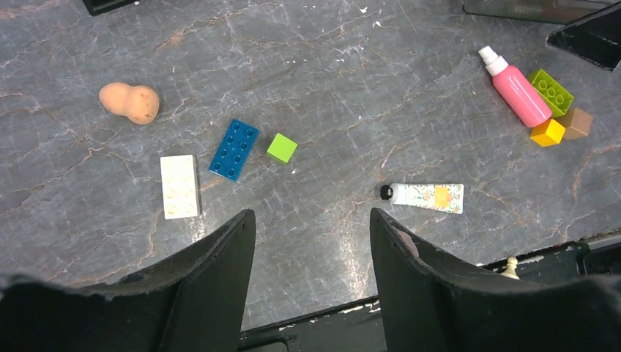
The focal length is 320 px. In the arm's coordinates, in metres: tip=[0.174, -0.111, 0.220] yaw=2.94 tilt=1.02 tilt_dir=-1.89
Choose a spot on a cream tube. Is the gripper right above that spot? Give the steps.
Cream tube: pixel (439, 197)
Spot straight below the gripper: (277, 216)
Offset right in the picture ≈ 0.196 m
Offset up in the picture ≈ 0.021 m
Picture right, in the arm's axes = (cos(yaw), sin(yaw)) = (cos(2.94), sin(2.94)) = (-0.980, 0.200)
Picture up, in the arm's axes = (-sin(yaw), cos(yaw)) = (-0.200, -0.980)
Move = offset right × picture right + offset up × picture up = 0.196 × (-0.980, 0.200) + 0.021 × (-0.200, -0.980) = (-0.196, 0.019) m
Target = tip + move = (0.174, -0.111) + (-0.196, 0.019) = (-0.022, -0.092) m
Length of the move = √((-0.196)² + 0.019²) = 0.197 m
Lined up (within 0.02 m)? 0.197 ≥ 0.02, so no
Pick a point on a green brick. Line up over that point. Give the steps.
Green brick: pixel (281, 149)
Spot straight below the gripper: (277, 216)
Offset right in the picture ≈ 0.002 m
Offset up in the picture ≈ 0.070 m
Picture right, in the arm's axes = (cos(yaw), sin(yaw)) = (cos(2.94), sin(2.94)) = (-0.980, 0.200)
Picture up, in the arm's axes = (-sin(yaw), cos(yaw)) = (-0.200, -0.980)
Move = offset right × picture right + offset up × picture up = 0.002 × (-0.980, 0.200) + 0.070 × (-0.200, -0.980) = (-0.016, -0.068) m
Target = tip + move = (0.174, -0.111) + (-0.016, -0.068) = (0.158, -0.179) m
Length of the move = √((-0.016)² + (-0.068)²) = 0.070 m
Lined up before the move (within 0.02 m)? 0.070 ≥ 0.02, so no
